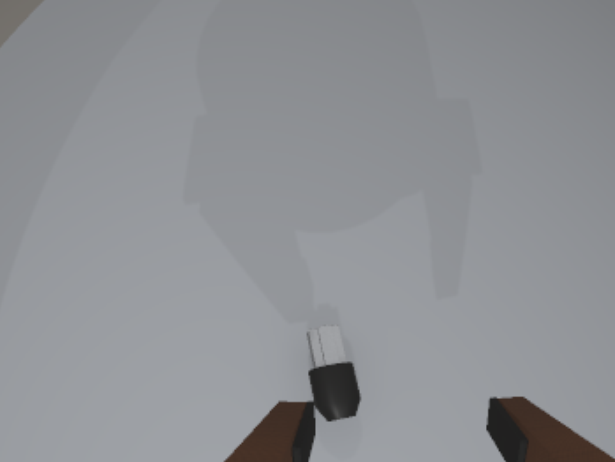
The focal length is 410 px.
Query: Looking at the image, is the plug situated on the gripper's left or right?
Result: Left
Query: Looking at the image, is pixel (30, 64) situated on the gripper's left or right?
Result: Left
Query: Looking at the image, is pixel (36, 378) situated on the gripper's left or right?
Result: Left
